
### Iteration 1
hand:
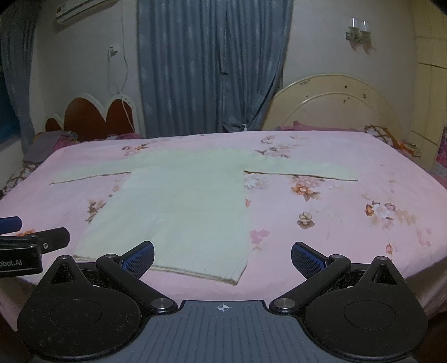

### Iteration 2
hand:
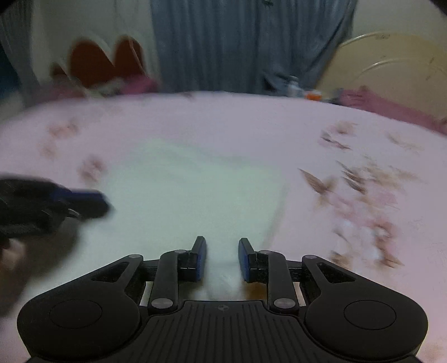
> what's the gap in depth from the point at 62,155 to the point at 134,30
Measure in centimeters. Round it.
Roughly 83 centimetres.
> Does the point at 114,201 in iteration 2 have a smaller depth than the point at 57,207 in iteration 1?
Yes.
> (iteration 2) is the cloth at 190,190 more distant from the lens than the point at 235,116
No.
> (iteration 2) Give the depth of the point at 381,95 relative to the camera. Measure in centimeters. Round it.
Roughly 104 centimetres.
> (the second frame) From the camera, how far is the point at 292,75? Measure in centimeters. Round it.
Roughly 117 centimetres.
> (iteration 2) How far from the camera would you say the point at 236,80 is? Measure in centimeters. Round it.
Roughly 130 centimetres.
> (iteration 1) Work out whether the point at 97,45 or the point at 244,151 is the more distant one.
The point at 97,45.
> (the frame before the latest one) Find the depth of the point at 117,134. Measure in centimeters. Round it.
Roughly 193 centimetres.
